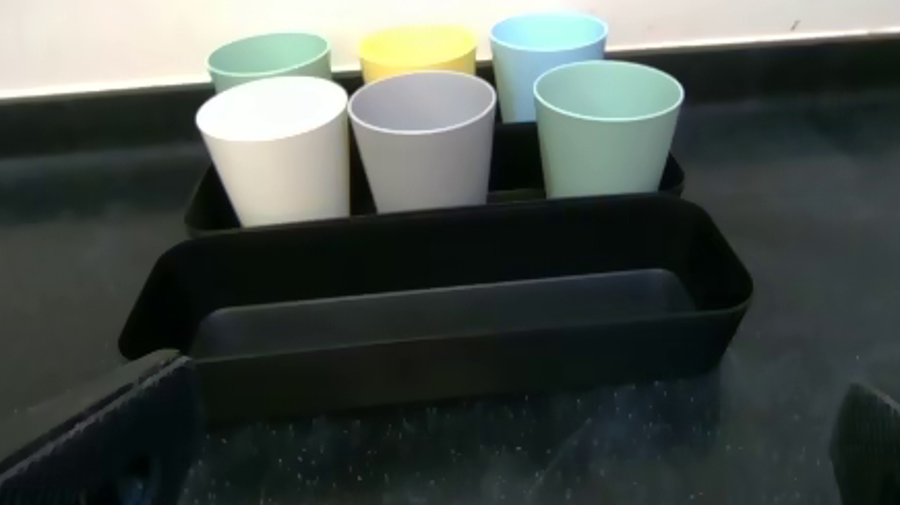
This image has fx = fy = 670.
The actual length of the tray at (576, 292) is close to 259 mm.
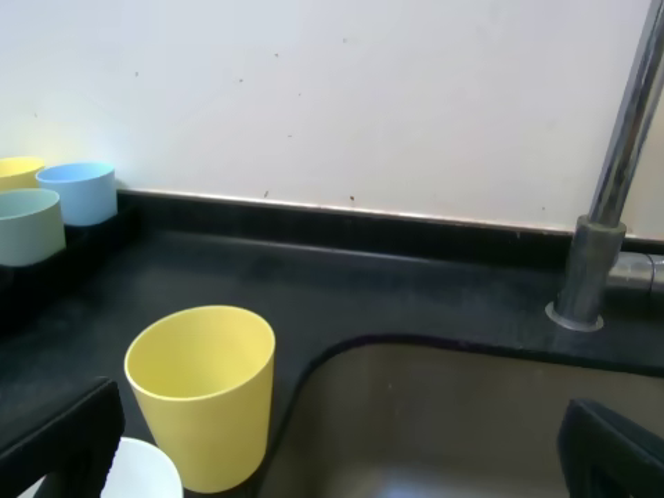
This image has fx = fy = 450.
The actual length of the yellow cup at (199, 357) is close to 101 mm.
